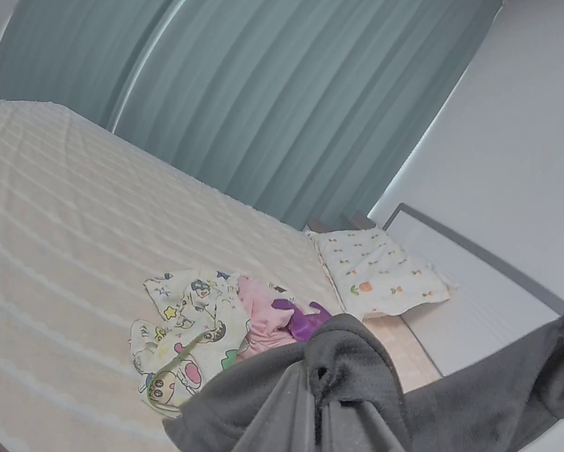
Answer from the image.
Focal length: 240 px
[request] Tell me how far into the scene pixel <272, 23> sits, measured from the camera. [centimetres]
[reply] Looks like 122.5 centimetres.
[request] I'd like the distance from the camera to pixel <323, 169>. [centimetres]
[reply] 156.6 centimetres or so.
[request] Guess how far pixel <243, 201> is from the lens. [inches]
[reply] Approximately 62.4 inches.
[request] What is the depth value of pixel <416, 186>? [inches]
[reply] Estimated at 51.2 inches.
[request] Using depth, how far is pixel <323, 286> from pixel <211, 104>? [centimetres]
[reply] Approximately 123.2 centimetres.
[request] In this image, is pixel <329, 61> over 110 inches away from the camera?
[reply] no
